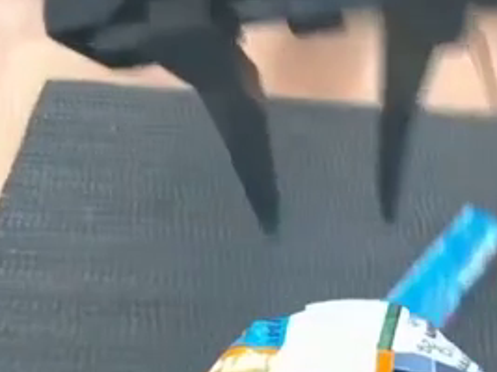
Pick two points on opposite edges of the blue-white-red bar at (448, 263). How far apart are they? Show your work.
Actual size ~ 3.7 cm
Endpoints: (427, 246), (475, 284)
Size in the image = sqrt((475 - 427)**2 + (284 - 246)**2) = 61 px
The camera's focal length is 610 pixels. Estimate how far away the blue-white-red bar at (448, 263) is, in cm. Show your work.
Depth = focal length * actual size / size in the image = 610 * 3.7 / 61 = 37.0 cm
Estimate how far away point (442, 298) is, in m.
0.344
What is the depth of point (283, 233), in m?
0.380
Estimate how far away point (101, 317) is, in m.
0.329
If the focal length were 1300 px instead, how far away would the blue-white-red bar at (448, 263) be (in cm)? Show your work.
Depth = focal length * actual size / size in the image = 1300 * 3.7 / 61 = 78.9 cm
